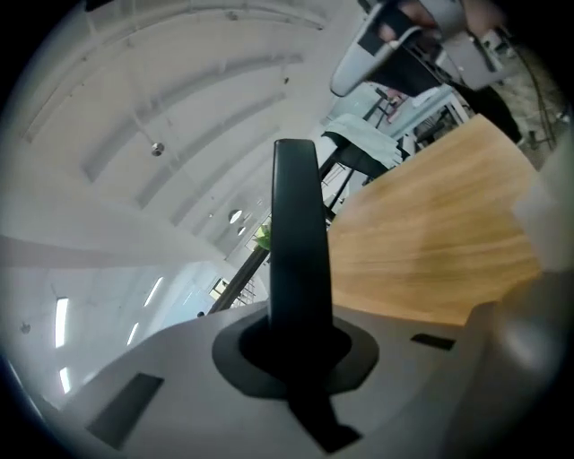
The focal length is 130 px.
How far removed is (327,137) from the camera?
754 mm

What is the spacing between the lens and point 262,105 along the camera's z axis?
3.206 meters

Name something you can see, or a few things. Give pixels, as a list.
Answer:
- table (430,251)

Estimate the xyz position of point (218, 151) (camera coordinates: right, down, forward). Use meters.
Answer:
(-1.937, -2.194, 3.240)

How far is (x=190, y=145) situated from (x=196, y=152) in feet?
0.743

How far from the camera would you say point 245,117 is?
3.070m

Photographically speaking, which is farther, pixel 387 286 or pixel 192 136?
pixel 192 136

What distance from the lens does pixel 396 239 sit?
28.9cm

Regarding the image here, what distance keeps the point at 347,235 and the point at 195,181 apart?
163.27 inches

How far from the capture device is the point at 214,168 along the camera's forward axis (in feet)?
11.760

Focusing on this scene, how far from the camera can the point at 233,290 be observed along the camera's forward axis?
619 mm

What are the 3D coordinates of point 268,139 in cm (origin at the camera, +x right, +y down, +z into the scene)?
(-75.1, -359.4, 473.7)

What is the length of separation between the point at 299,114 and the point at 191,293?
7.605m

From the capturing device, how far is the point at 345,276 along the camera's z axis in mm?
383

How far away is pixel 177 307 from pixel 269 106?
747.8 cm

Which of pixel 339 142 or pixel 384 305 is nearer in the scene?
pixel 384 305

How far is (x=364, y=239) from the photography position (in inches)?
16.33

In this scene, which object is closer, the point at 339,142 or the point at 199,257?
the point at 339,142
